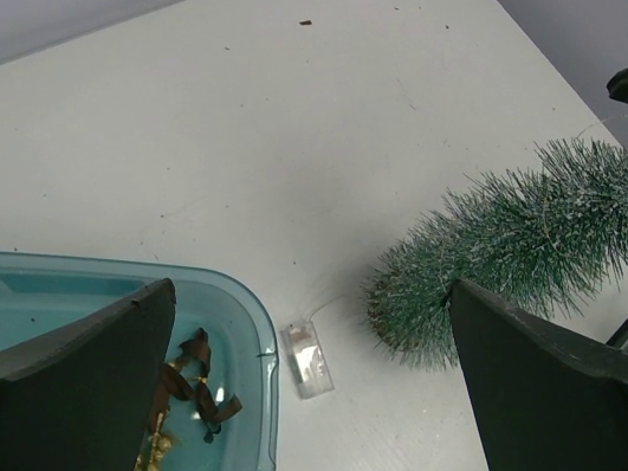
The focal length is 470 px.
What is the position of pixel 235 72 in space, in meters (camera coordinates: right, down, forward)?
(-0.102, -0.213, 0.606)

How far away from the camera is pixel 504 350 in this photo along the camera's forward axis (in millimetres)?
105

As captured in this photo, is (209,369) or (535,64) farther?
(535,64)

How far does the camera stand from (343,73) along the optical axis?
0.65 m

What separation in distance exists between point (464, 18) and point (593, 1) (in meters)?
0.20

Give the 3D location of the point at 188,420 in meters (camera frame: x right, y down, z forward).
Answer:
(-0.124, 0.183, 0.456)

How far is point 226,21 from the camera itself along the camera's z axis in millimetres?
629

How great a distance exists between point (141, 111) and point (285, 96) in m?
0.18

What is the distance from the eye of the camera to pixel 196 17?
61.8cm

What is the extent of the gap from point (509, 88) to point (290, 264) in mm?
464

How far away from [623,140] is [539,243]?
2.105 feet

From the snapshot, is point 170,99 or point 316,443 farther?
point 170,99

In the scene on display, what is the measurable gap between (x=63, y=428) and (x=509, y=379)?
0.300 feet

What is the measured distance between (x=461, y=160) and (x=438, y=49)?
0.19 meters

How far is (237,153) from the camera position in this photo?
569 millimetres

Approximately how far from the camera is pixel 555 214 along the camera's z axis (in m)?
0.28

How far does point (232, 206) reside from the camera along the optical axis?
21.47 inches

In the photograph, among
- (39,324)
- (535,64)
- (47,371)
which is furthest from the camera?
(535,64)

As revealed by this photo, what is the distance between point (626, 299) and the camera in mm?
649

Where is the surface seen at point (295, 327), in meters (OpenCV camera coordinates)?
(-0.021, 0.101, 0.512)

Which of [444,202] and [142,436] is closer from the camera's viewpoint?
[142,436]

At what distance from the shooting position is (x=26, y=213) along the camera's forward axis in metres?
0.48

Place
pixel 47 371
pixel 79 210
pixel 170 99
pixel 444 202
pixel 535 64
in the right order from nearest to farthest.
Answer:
pixel 47 371, pixel 79 210, pixel 170 99, pixel 444 202, pixel 535 64
